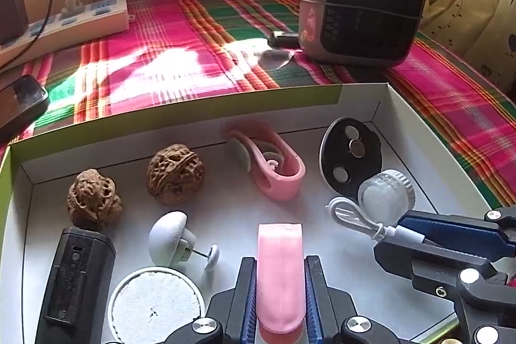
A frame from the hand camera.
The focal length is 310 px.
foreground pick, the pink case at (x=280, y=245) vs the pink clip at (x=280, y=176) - The pink case
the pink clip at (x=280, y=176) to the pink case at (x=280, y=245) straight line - 4.6 centimetres
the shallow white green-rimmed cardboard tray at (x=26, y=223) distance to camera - 12.7 centimetres
